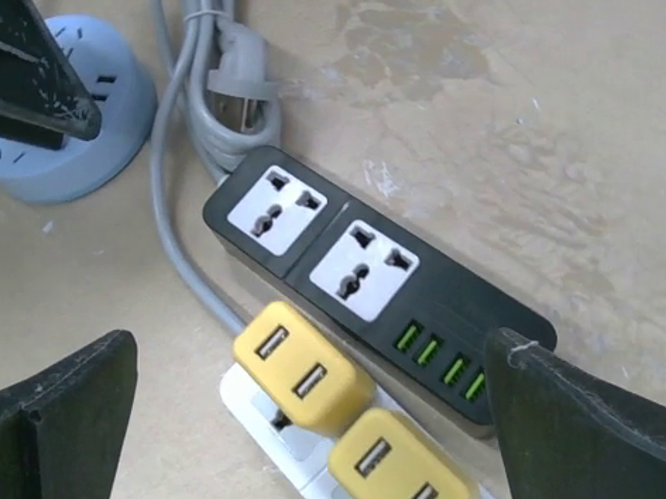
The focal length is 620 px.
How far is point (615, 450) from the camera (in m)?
0.084
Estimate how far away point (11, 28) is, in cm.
23.5
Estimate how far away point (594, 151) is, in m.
0.282
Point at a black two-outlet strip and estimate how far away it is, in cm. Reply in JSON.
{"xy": [447, 309], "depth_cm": 23.7}
